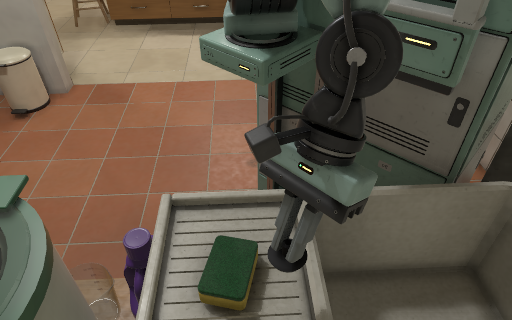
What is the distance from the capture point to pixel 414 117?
0.742 metres

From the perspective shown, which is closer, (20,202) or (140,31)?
(20,202)

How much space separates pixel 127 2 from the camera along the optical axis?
351.3cm

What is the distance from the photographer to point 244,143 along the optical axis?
7.137 feet

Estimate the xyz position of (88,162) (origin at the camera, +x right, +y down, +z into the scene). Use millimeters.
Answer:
(-942, 14, 2052)

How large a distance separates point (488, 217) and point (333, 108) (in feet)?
1.729

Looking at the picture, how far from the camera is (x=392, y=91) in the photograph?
747mm

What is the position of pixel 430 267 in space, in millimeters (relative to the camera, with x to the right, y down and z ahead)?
(361, 222, 755)

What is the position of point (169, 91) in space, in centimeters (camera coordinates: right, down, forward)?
(-63.2, -50.0, 266.4)

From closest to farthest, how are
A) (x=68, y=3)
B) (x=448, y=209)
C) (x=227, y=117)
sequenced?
1. (x=448, y=209)
2. (x=227, y=117)
3. (x=68, y=3)

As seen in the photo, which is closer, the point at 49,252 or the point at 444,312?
the point at 49,252

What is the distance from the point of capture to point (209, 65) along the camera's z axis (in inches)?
117.64

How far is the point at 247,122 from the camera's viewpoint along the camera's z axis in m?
2.346

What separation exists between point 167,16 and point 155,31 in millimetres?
198

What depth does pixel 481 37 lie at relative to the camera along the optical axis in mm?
593

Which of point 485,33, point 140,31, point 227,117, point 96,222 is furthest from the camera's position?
point 140,31

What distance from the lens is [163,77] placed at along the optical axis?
2.833m

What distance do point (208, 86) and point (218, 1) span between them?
1.296 m

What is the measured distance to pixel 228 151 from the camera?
2118mm

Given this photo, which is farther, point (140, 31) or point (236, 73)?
point (140, 31)

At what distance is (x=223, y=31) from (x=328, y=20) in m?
0.205

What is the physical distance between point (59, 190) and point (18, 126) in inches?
30.43

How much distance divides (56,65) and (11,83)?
1.052 feet
